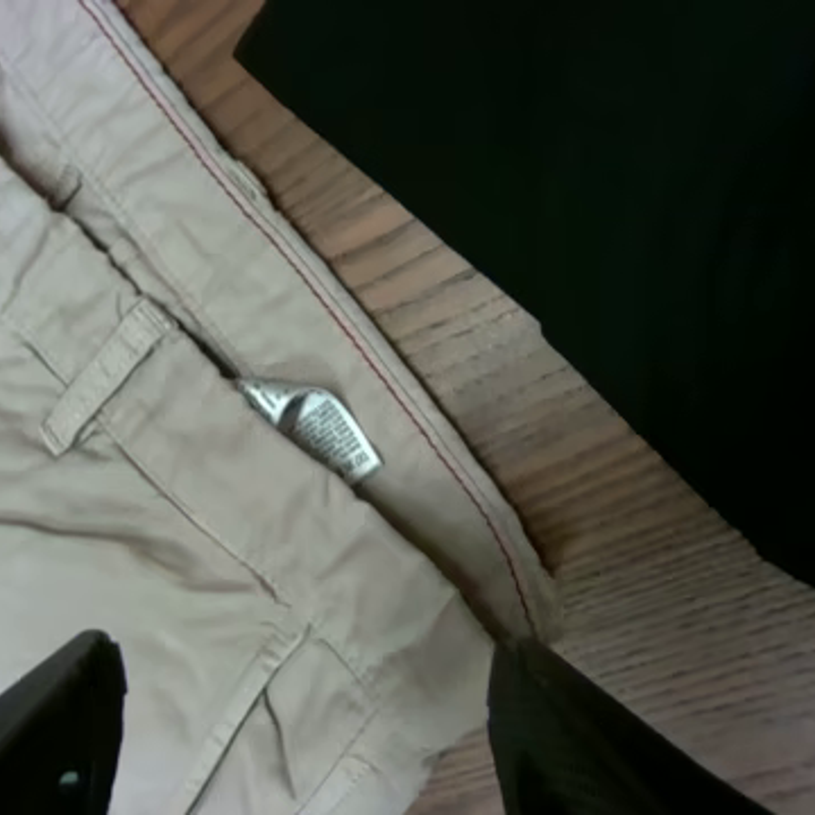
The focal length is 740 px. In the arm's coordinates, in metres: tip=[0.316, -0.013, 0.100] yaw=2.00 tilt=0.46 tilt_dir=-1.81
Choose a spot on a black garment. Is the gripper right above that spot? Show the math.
Black garment: pixel (725, 173)
Going straight down, the gripper lands at: (453, 481)
Offset right in the picture: about 0.056 m
Offset up in the picture: about 0.074 m
Picture right, in the arm's axes = (cos(yaw), sin(yaw)) = (cos(2.00), sin(2.00)) = (-0.416, 0.909)
Picture up, in the arm's axes = (-sin(yaw), cos(yaw)) = (-0.909, -0.416)
Move = offset right * picture right + offset up * picture up = 0.056 * (-0.416, 0.909) + 0.074 * (-0.909, -0.416) = (-0.091, 0.020) m
New position = tip + move = (0.316, -0.013) + (-0.091, 0.020) = (0.225, 0.007) m
Length of the move = sqrt((-0.091)^2 + 0.020^2) = 0.093 m
Lined up (within 0.02 m)? 0.093 >= 0.02, so no
